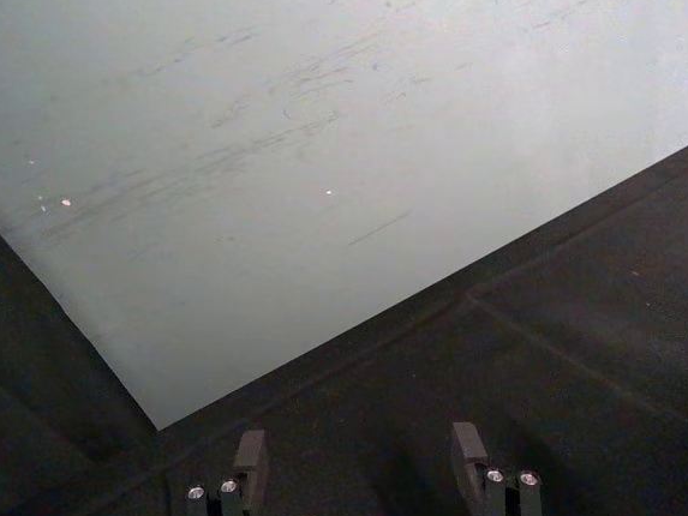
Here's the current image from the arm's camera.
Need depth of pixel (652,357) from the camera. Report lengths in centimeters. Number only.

29.5

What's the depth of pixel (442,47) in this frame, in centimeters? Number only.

69.4

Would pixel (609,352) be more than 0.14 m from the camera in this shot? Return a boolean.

true

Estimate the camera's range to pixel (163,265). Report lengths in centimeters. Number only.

65.1

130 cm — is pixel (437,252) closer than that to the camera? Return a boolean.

true

